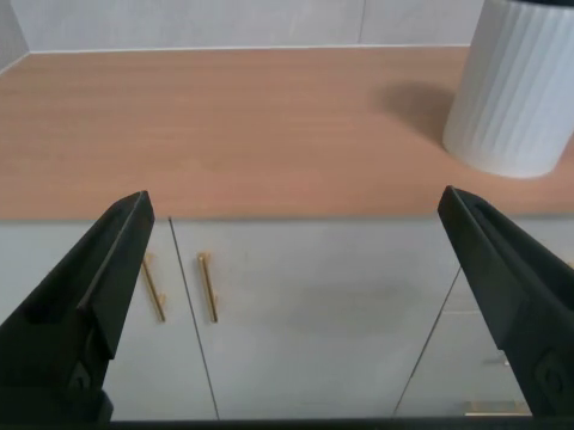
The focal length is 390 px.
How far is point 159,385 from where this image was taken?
2.611 feet

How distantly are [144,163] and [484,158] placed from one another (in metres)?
0.434

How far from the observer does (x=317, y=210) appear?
44.5cm

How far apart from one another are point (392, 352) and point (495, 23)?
537 mm

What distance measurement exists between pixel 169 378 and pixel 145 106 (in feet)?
1.735

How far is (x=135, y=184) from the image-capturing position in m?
0.471

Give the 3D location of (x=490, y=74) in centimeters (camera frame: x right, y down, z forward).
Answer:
(22.8, -15.7, 44.6)

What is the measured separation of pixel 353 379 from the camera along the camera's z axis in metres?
0.790

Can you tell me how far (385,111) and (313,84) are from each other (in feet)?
0.525

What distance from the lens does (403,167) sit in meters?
0.503

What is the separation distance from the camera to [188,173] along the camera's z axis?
19.29 inches

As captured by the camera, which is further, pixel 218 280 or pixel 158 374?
pixel 158 374

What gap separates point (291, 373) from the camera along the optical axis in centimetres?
76.4

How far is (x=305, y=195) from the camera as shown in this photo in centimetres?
45.7

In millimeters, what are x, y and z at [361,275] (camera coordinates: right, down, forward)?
(102, 83, 545)

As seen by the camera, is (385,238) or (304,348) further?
(304,348)

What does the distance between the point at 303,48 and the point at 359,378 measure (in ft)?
2.374

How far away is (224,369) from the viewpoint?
74.6 centimetres

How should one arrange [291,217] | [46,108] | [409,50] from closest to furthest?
1. [291,217]
2. [46,108]
3. [409,50]

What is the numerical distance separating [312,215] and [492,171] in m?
0.236

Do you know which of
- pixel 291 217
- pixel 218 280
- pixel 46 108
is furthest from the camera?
pixel 46 108

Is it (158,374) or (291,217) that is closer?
(291,217)

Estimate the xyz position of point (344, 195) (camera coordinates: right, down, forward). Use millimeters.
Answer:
(66, -23, 457)
